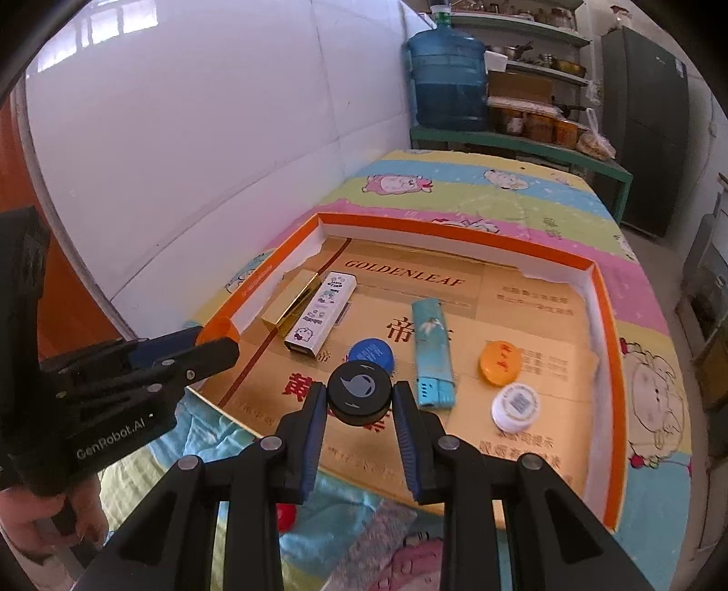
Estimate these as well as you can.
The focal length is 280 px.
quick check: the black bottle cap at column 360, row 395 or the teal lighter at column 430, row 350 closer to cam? the black bottle cap
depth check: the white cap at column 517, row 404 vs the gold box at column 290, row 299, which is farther the gold box
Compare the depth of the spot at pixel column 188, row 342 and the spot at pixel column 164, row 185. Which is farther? the spot at pixel column 164, row 185
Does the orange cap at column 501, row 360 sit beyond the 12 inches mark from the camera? no
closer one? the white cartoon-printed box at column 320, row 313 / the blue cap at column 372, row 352 the blue cap
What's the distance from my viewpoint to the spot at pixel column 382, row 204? 14.5 inches
